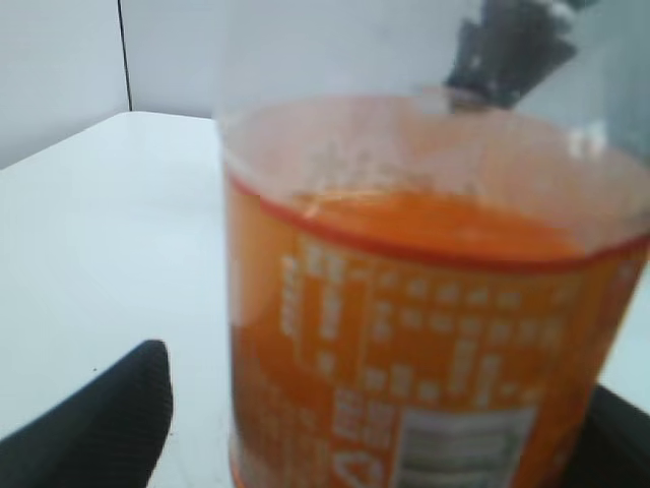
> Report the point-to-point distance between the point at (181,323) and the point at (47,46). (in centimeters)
40.8 cm
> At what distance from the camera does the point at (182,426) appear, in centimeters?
21.8 cm
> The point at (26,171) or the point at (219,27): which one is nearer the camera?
The point at (26,171)
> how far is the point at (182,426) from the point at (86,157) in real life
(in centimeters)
37.4 cm
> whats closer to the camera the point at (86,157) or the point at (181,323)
The point at (181,323)
